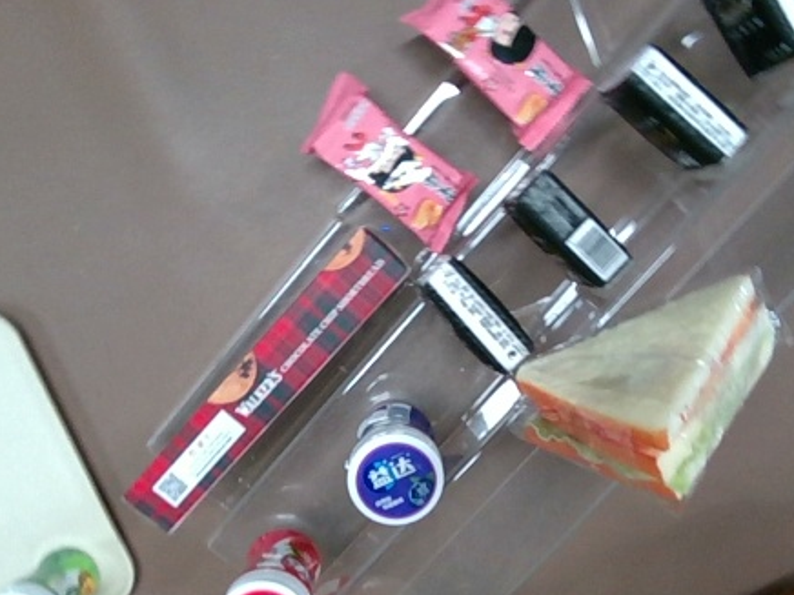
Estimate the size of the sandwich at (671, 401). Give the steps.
Physical size ≈ 12.4 cm
Edge pixels: (553, 451), (767, 362)
Size in the image = √((767 - 553)² + (451 - 362)²) = 232 px
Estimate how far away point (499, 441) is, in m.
0.570
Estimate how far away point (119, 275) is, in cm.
54.4
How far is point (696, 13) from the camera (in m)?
0.495
